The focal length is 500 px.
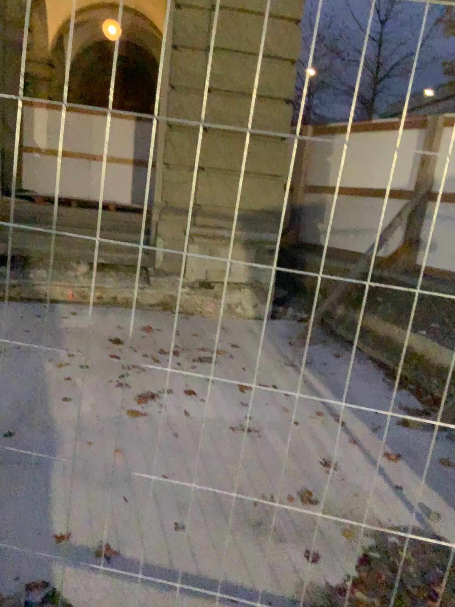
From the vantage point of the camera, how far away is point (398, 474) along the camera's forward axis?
319 cm

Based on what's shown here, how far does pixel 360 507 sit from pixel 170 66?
98.4 inches

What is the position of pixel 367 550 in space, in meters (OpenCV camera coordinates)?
(0.68, 1.22, 2.41)

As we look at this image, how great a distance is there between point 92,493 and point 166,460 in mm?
506

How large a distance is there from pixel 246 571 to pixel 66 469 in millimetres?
1164

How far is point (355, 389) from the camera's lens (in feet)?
16.2

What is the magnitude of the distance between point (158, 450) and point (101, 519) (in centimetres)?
71

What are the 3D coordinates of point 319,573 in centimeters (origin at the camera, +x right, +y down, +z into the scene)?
(41, 122, 221)

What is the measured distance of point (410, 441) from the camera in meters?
3.73

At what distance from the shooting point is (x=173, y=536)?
2336 mm

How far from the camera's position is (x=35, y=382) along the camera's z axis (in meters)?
3.95

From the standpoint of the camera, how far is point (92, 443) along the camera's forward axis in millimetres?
3066

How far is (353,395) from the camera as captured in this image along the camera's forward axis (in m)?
4.82

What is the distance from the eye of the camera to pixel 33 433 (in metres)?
3.13

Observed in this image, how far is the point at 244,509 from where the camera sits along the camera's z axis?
2.61 meters

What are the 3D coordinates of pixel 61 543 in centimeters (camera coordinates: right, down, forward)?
(-72, 107, 219)
